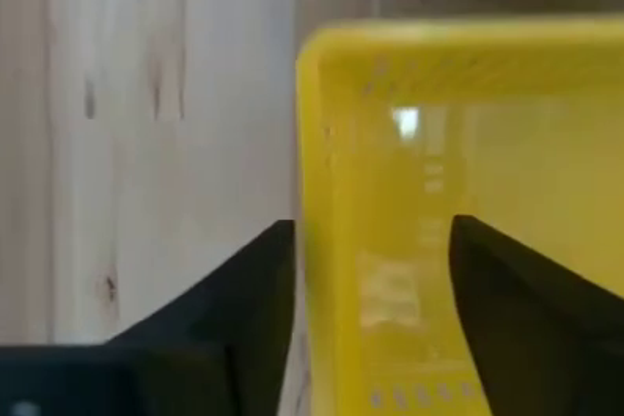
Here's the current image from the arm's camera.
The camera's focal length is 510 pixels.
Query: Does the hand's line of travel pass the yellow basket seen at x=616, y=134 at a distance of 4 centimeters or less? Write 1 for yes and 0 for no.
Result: 0
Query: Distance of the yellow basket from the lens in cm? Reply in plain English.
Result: Roughly 17.8 centimeters from the viewpoint.
